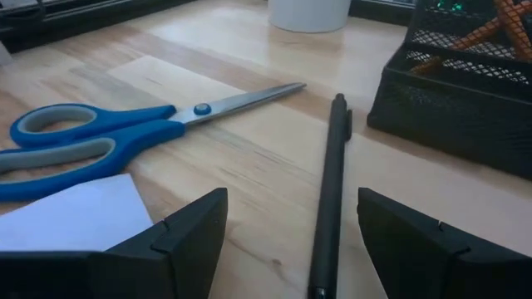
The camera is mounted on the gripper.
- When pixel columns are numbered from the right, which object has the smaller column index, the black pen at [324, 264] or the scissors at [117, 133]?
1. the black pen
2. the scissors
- 1.
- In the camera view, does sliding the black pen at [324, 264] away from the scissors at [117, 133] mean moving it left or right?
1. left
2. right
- 2.
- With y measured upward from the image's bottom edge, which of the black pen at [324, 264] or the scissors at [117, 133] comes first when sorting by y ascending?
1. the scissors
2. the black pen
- 2.
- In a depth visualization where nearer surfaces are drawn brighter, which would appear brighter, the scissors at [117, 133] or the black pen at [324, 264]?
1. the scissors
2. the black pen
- 2.
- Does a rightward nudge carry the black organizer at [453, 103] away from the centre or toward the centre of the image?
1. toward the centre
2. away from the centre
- 2.
